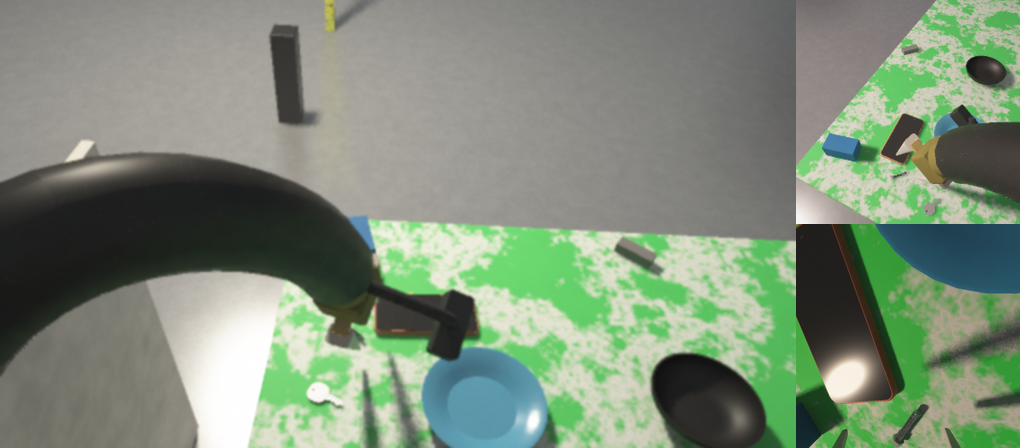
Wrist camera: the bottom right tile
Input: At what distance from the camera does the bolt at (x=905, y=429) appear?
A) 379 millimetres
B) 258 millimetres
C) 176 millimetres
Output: C
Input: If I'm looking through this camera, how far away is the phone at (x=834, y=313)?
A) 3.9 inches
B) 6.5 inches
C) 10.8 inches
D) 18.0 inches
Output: B
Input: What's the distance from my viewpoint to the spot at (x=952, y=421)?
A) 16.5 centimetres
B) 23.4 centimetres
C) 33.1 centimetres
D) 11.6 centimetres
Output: A
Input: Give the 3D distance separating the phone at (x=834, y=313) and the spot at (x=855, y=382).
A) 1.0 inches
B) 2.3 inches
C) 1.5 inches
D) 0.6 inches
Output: B
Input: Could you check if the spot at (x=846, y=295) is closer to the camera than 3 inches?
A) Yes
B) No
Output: B
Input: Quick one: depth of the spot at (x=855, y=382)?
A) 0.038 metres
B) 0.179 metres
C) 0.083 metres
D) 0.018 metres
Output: B
